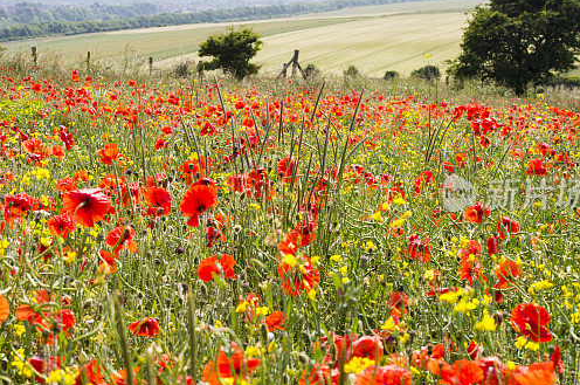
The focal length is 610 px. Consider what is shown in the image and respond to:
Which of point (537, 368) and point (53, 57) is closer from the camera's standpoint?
point (537, 368)

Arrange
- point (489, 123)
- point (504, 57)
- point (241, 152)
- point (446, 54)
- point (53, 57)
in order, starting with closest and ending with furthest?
point (241, 152) < point (489, 123) < point (53, 57) < point (504, 57) < point (446, 54)

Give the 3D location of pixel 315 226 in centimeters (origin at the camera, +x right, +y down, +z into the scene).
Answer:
(13, 18, 318)

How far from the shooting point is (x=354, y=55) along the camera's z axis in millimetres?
70176

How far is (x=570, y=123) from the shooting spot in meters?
8.55

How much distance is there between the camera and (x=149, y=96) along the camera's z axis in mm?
8386

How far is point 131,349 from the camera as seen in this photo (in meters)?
1.96

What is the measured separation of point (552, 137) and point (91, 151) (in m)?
5.35

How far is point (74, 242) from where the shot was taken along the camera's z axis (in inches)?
111

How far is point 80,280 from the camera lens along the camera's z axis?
2.11 meters

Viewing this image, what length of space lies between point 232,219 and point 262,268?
0.46 meters

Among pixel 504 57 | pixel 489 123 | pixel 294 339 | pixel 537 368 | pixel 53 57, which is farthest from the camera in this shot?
pixel 504 57

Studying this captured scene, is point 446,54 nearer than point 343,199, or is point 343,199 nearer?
point 343,199

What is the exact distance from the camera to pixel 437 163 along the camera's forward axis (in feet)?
16.2

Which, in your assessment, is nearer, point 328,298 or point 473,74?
point 328,298

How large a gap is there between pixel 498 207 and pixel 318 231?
1.32 m

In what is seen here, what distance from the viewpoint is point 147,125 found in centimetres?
663

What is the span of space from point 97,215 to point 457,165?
3699mm

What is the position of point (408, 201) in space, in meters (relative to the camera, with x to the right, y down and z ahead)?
(0.77, 0.06, 4.10)

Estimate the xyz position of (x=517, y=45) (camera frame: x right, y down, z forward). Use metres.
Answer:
(11.69, -7.63, 32.83)

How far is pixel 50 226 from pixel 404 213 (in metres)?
1.99

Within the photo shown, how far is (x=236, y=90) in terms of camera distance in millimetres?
11512

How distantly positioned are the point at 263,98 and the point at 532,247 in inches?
213
